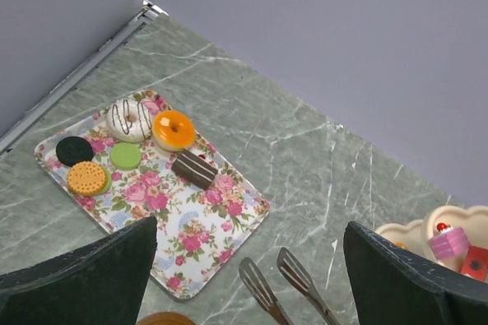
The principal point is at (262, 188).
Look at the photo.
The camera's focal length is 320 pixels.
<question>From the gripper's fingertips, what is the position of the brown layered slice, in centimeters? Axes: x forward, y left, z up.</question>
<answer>(34.5, 10.5, 5.2)</answer>
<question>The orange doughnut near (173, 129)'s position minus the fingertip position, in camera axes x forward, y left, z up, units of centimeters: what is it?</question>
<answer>(36.7, 13.7, 11.3)</answer>
